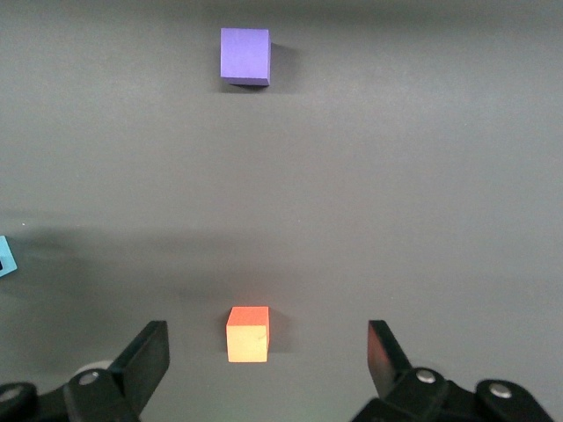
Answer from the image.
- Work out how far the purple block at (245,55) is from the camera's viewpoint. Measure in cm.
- The camera is 43.5 centimetres from the purple block at (245,55).
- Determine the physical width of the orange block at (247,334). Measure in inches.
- 2.6 inches or so.
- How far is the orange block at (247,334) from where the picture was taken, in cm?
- Depth: 51.5 centimetres.
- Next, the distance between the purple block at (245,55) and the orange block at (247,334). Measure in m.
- Roughly 0.395 metres in a straight line.
